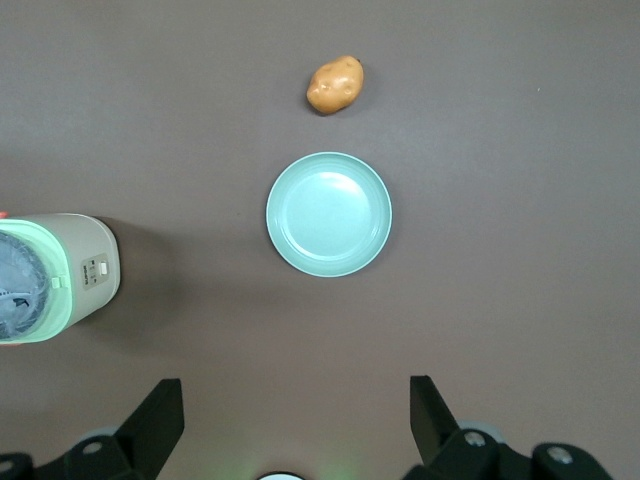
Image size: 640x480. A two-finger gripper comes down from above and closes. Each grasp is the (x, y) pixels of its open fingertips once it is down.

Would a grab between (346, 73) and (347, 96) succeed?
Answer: No

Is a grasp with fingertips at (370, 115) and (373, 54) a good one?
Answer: No

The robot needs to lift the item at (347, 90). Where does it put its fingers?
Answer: [[323, 60], [346, 114]]

